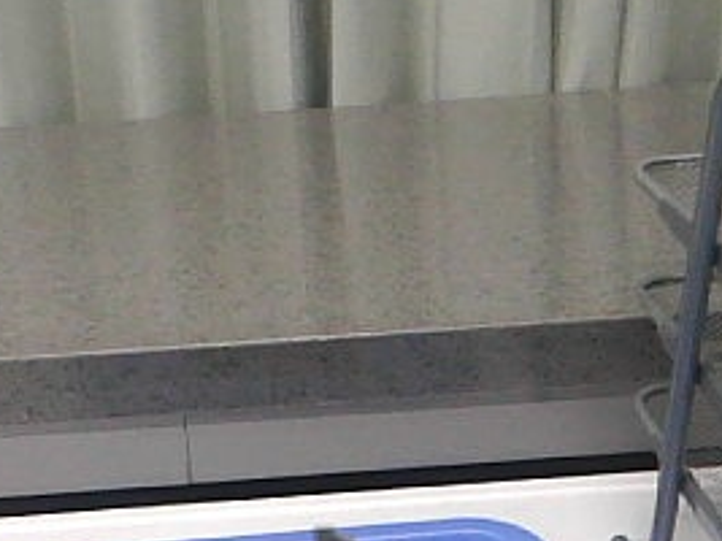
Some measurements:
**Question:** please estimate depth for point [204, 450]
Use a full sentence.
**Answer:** Point [204, 450] lies at roughly 0.742 m from the camera.

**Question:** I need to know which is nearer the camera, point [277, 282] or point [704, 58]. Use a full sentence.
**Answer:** Of point [277, 282] and point [704, 58], nearest the camera position is point [277, 282].

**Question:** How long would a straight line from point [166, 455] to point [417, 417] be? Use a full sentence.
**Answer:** The distance of point [166, 455] from point [417, 417] is about 0.144 m.

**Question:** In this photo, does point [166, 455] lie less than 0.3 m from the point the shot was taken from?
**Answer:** no

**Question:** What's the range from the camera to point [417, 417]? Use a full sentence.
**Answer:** The estimated depth of point [417, 417] from the camera is 0.747 m.

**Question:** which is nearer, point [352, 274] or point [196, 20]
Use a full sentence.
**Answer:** Point [352, 274] and point [196, 20] differ in depth, and the closer of them is point [352, 274].

